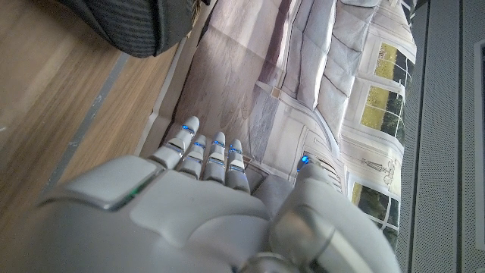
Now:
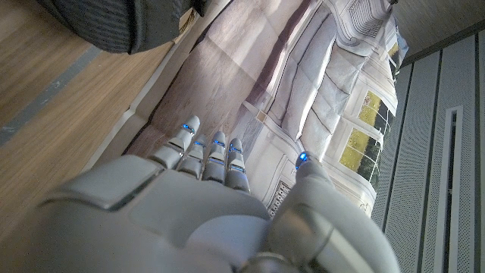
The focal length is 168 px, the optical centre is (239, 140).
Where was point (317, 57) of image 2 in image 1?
[321, 20]
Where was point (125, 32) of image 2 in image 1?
[151, 35]
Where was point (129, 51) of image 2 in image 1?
[154, 54]
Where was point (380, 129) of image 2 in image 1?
[400, 81]
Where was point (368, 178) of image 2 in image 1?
[393, 133]
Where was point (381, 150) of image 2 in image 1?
[404, 102]
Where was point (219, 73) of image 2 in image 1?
[228, 59]
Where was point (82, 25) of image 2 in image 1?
[120, 36]
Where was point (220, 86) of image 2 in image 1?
[232, 72]
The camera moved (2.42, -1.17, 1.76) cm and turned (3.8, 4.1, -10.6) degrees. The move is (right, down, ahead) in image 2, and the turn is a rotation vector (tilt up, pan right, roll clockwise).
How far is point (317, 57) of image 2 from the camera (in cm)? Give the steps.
In image 1: (321, 20)
Lens distortion: small, but non-square pixels can throw off triangulation
Estimated depth ≈ 66.1 cm
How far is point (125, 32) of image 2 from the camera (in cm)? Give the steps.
In image 1: (151, 35)
Lens distortion: small, but non-square pixels can throw off triangulation
Estimated depth ≈ 16.8 cm
